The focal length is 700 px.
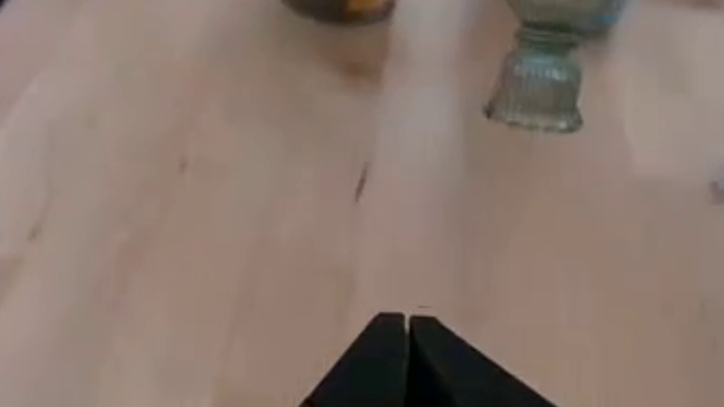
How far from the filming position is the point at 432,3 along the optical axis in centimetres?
47.2

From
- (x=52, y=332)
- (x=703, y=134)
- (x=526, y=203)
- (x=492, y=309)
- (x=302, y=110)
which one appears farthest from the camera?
(x=703, y=134)

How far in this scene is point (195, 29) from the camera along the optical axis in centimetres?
42.1

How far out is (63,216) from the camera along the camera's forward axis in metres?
0.312

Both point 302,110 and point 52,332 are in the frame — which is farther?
point 302,110

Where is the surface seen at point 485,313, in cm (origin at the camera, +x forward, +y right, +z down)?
(30.3, 5.4, 4.8)

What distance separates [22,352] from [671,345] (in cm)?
26.8

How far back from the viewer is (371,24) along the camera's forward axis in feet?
1.462

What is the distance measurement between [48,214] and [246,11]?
0.191m

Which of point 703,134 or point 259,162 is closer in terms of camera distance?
point 259,162

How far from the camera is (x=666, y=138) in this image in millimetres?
402

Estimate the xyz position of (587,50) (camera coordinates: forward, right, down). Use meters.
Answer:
(0.454, 0.144, -0.098)

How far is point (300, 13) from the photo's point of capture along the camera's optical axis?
444mm

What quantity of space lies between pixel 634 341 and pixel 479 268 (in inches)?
2.89

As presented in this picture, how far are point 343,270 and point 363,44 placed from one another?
17.5 cm

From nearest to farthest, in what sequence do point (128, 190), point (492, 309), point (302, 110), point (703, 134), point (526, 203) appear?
point (492, 309), point (128, 190), point (526, 203), point (302, 110), point (703, 134)

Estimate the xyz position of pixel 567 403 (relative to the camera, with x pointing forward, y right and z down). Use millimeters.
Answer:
(277, 82, 80)

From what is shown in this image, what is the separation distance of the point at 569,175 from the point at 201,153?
0.627ft

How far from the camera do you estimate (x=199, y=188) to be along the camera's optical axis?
333 millimetres

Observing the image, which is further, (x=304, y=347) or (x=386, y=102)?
(x=386, y=102)

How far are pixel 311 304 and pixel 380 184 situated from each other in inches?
3.22

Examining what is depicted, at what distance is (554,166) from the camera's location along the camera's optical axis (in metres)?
0.374

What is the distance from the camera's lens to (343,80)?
0.403 m
